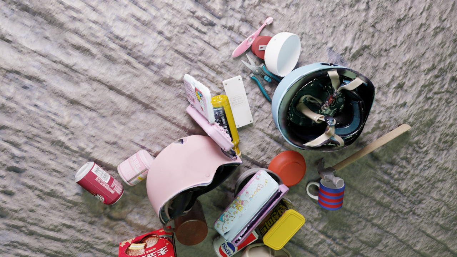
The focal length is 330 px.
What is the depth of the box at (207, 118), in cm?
74.8
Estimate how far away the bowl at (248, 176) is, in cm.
94.3
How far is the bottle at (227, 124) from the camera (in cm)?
86.2
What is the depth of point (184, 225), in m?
0.862
